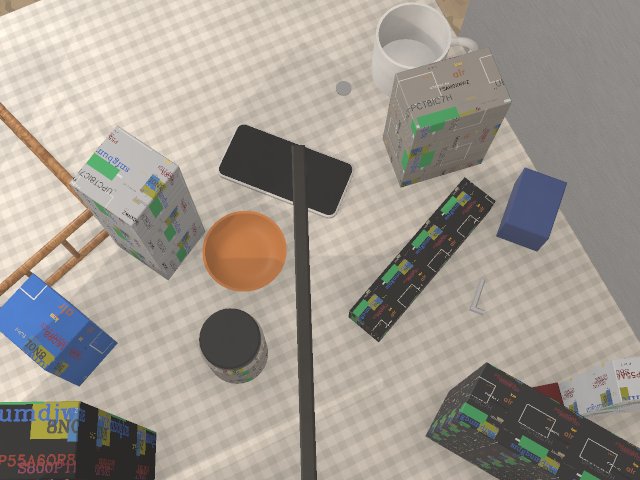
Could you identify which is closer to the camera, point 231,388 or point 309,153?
point 231,388

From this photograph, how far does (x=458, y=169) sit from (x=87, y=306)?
17.79 inches

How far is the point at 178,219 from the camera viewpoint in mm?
862

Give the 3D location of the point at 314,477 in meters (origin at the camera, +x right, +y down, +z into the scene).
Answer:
(-0.003, 0.126, 0.450)

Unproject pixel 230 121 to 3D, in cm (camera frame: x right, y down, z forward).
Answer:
(-10.7, -14.1, 101.0)

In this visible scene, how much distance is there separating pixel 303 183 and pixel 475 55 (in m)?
0.422

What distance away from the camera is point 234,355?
828 mm

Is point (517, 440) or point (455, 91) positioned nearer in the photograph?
point (517, 440)

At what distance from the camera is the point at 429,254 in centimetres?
92.5

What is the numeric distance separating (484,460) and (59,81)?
25.85 inches

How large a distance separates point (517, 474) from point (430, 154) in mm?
340

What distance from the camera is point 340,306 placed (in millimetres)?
946

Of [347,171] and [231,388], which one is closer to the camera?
[231,388]

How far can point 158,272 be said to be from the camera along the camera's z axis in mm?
943

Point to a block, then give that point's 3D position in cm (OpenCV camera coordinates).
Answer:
(531, 209), at (23.1, -3.3, 92.4)

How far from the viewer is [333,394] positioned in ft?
3.010

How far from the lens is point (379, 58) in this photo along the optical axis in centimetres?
96.5

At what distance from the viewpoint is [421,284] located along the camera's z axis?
3.003 ft
